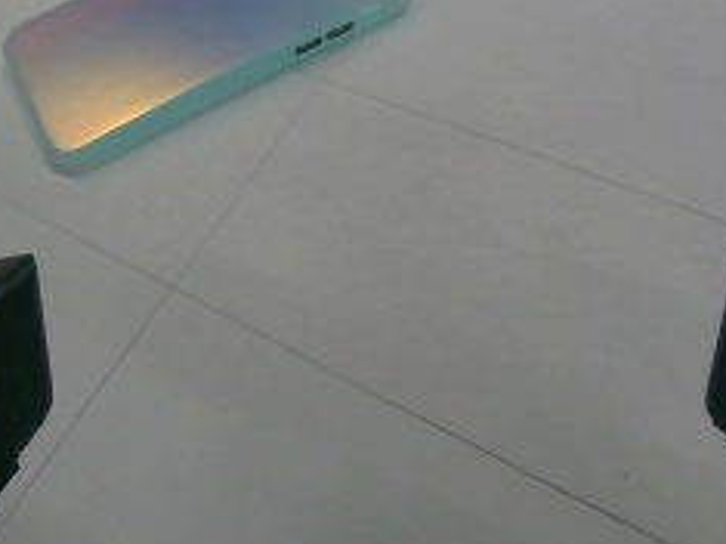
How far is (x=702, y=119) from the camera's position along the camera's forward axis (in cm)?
22.2

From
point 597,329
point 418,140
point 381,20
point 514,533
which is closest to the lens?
point 514,533

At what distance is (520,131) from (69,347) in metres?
0.158

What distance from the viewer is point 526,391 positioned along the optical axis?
0.608ft

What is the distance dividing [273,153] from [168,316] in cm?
6.6

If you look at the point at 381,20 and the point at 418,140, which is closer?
the point at 418,140

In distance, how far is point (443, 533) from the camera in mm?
170

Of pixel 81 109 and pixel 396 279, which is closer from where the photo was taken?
pixel 396 279

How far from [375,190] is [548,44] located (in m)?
0.086

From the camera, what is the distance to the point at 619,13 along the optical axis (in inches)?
9.65

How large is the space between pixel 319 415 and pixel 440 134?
101 mm

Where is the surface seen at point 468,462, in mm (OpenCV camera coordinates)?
(27, 49, 178)

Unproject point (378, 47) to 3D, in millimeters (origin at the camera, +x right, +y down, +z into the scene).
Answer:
(5, -83, 245)

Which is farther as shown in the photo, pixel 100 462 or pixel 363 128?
pixel 363 128

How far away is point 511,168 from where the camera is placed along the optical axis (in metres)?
0.217

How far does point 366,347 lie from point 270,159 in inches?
2.94

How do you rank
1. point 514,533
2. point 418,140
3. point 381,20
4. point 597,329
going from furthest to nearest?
point 381,20 > point 418,140 > point 597,329 > point 514,533

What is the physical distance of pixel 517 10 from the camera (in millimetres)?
249

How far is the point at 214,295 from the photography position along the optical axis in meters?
0.203

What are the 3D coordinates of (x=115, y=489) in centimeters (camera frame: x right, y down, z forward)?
(-6.7, 5.9, 17.8)

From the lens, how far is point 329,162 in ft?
0.730

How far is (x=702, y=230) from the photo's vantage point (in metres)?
0.204

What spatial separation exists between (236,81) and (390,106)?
5.6cm
